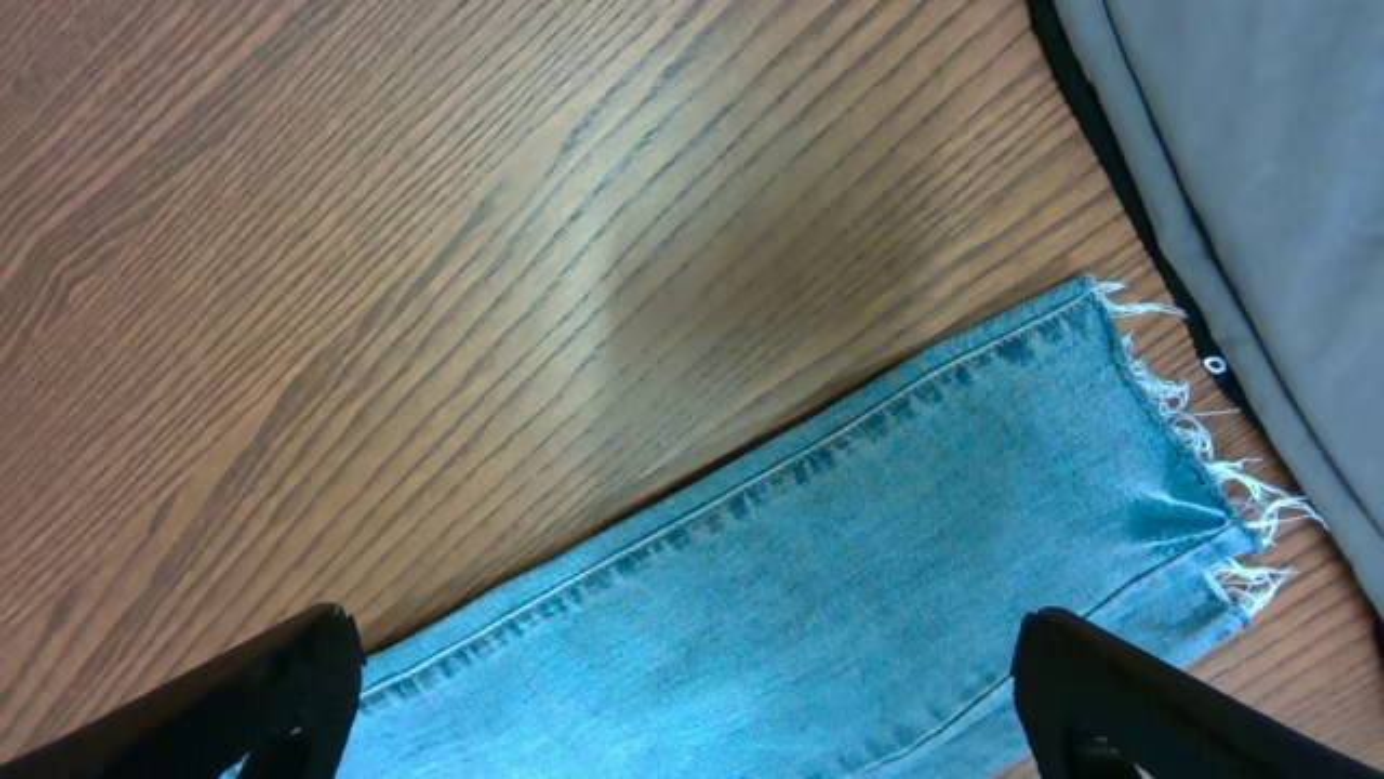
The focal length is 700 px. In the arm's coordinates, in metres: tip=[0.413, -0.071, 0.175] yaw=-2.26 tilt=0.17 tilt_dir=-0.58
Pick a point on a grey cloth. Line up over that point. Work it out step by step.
Grey cloth: at (1238, 83)
Spot straight below the gripper: (697, 354)
Error right in the image ≈ 0.178 m
Error up in the image ≈ 0.097 m
Image right, in the arm's axes = (cos(yaw), sin(yaw)) = (cos(-2.26), sin(-2.26)) = (-0.636, -0.772)
Image up, in the arm's axes = (-sin(yaw), cos(yaw)) = (0.772, -0.636)
Move = error right * image right + error up * image up = 0.178 * (-0.636, -0.772) + 0.097 * (0.772, -0.636) = (-0.038, -0.199) m
New position = tip + move = (0.413, -0.071) + (-0.038, -0.199) = (0.375, -0.270) m
Length of the move = sqrt((-0.038)^2 + (-0.199)^2) = 0.203 m
Already lined up (within 0.02 m)? 0.203 >= 0.02, so no
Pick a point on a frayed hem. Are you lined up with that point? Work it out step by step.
Frayed hem: at (1270, 507)
Spot straight below the gripper: (697, 354)
Error right in the image ≈ 0.228 m
Error up in the image ≈ -0.058 m
Image right, in the arm's axes = (cos(yaw), sin(yaw)) = (cos(-2.26), sin(-2.26)) = (-0.636, -0.772)
Image up, in the arm's axes = (-sin(yaw), cos(yaw)) = (0.772, -0.636)
Move = error right * image right + error up * image up = 0.228 * (-0.636, -0.772) + (-0.058) * (0.772, -0.636) = (-0.190, -0.139) m
New position = tip + move = (0.413, -0.071) + (-0.190, -0.139) = (0.223, -0.210) m
Length of the move = sqrt((-0.190)^2 + (-0.139)^2) = 0.235 m
Lined up (within 0.02 m)? 0.235 >= 0.02, so no
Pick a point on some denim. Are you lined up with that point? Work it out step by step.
Denim: at (766, 637)
Spot straight below the gripper: (697, 354)
Error right in the image ≈ 0.031 m
Error up in the image ≈ -0.122 m
Image right, in the arm's axes = (cos(yaw), sin(yaw)) = (cos(-2.26), sin(-2.26)) = (-0.636, -0.772)
Image up, in the arm's axes = (-sin(yaw), cos(yaw)) = (0.772, -0.636)
Move = error right * image right + error up * image up = 0.031 * (-0.636, -0.772) + (-0.122) * (0.772, -0.636) = (-0.114, 0.054) m
New position = tip + move = (0.413, -0.071) + (-0.114, 0.054) = (0.299, -0.017) m
Length of the move = sqrt((-0.114)^2 + 0.054^2) = 0.126 m
Lined up (within 0.02 m)? 0.126 >= 0.02, so no
